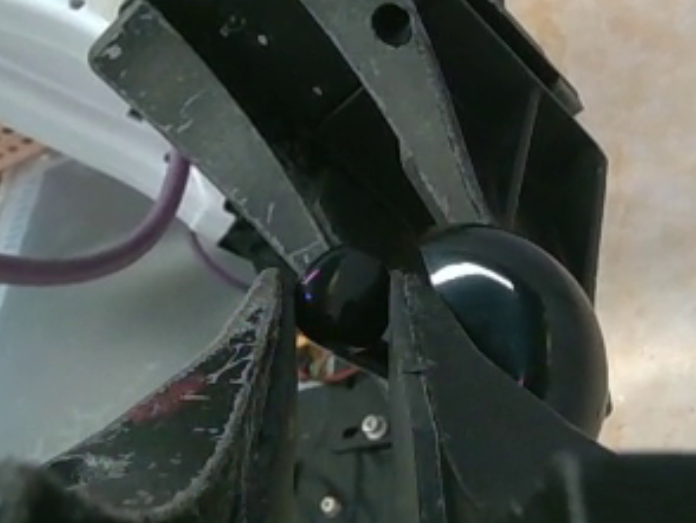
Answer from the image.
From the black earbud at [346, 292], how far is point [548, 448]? Straight line: 6.5 centimeters.
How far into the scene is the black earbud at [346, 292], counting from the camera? 14.3 centimeters from the camera.
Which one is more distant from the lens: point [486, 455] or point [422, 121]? Point [422, 121] is deeper.
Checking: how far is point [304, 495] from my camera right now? 55.0 centimeters or so.
